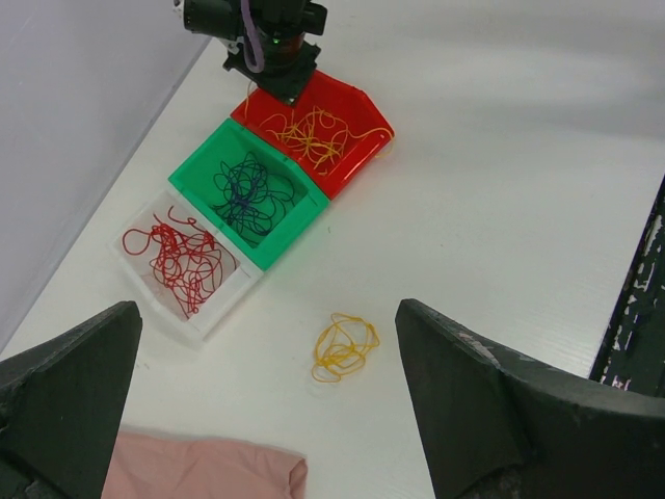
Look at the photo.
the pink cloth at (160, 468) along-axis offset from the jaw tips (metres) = 0.05
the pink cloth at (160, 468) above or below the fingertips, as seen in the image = below
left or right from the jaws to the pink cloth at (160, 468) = left
